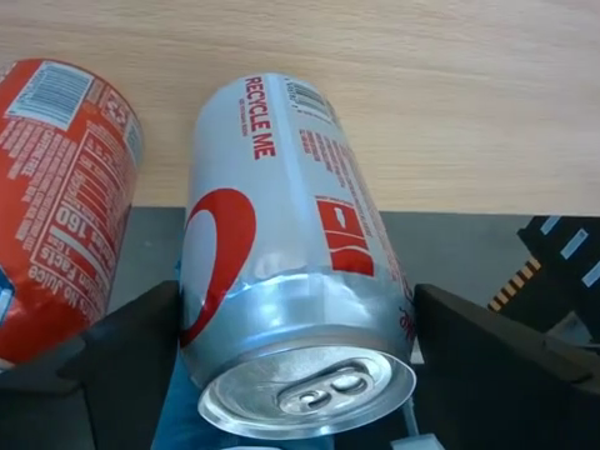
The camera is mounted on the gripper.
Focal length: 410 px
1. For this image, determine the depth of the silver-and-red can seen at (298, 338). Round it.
9 centimetres
